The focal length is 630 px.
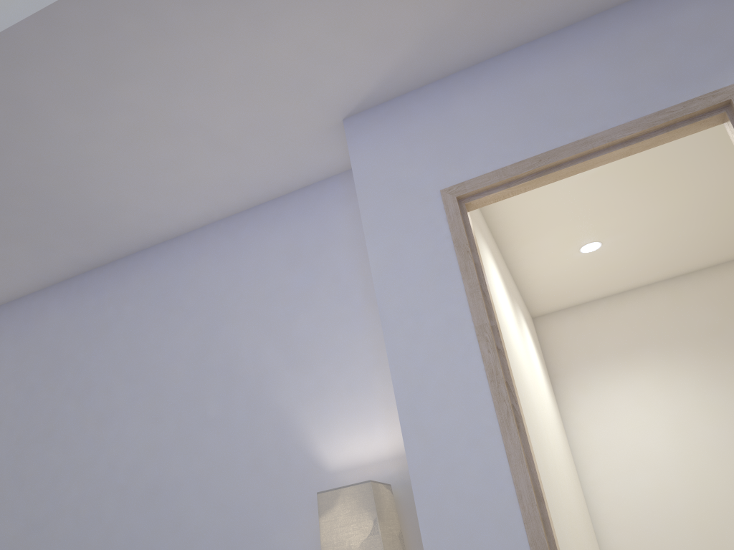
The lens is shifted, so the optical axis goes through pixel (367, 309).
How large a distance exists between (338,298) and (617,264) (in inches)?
92.4

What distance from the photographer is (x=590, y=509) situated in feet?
13.7

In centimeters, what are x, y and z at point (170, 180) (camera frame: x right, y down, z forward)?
(-79, -52, 256)

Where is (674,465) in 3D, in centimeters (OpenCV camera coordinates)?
(198, 101, 409)

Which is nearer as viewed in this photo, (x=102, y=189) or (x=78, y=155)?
(x=78, y=155)

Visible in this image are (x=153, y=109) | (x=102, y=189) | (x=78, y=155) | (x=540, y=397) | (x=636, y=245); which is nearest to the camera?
(x=153, y=109)

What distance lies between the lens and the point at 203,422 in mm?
2562

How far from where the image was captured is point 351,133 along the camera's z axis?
7.75 ft

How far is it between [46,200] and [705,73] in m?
2.41

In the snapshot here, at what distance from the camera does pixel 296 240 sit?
8.79 ft

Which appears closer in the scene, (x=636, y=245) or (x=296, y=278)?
(x=296, y=278)

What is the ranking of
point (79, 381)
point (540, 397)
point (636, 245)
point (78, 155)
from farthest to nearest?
point (636, 245) > point (540, 397) > point (79, 381) > point (78, 155)

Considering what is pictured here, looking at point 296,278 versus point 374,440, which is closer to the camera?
point 374,440

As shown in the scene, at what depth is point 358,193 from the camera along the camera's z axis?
2264 mm

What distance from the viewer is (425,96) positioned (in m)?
2.29

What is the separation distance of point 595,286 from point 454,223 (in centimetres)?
262

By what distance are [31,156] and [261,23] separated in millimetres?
1016

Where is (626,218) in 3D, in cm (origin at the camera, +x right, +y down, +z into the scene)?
(144, -50, 352)

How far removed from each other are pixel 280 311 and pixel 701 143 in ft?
6.87

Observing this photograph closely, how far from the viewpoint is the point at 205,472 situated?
249 centimetres

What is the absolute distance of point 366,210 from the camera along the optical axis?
7.31 feet

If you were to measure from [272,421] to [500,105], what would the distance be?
4.66 ft

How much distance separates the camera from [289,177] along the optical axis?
2.68 meters
